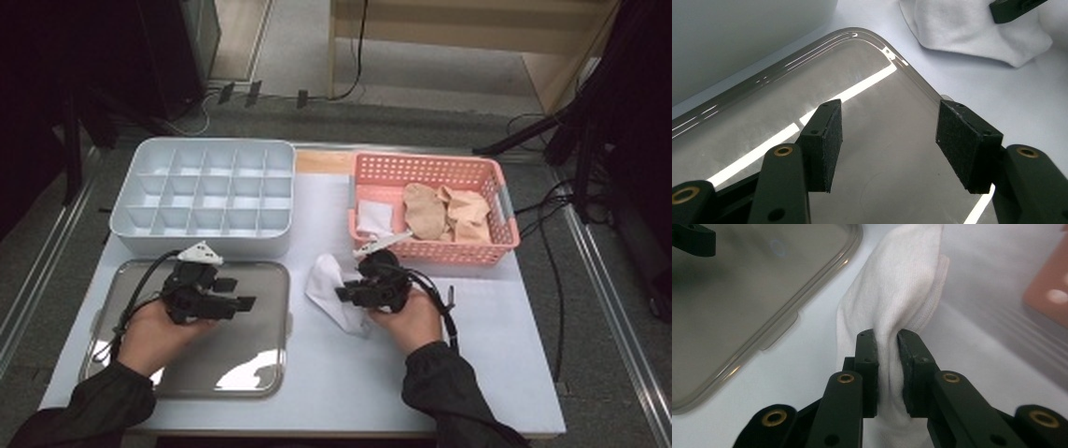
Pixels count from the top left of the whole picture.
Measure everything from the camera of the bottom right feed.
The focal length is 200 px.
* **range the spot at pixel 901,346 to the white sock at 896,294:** 2.5 centimeters
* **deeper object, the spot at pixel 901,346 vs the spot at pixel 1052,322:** the spot at pixel 1052,322
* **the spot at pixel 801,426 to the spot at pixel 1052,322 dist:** 14.7 centimeters
